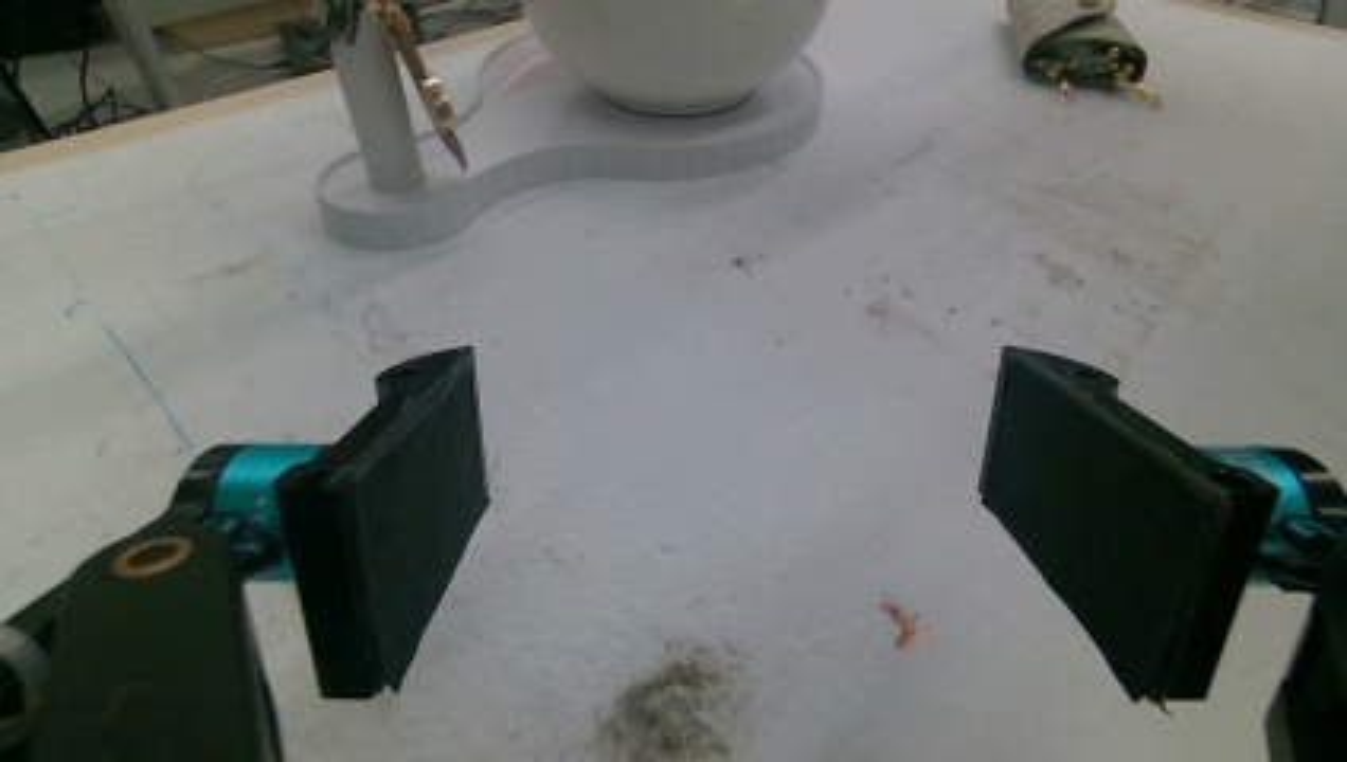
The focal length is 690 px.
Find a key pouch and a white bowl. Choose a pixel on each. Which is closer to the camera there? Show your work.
Key pouch: pixel (1069, 33), depth ≈ 37.6 cm
White bowl: pixel (675, 55), depth ≈ 26.5 cm
Comparison: 26.5 < 37.6
Closer to the camera: white bowl
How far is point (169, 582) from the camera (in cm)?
6.1
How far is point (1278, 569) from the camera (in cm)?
7.1
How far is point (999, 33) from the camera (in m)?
0.46
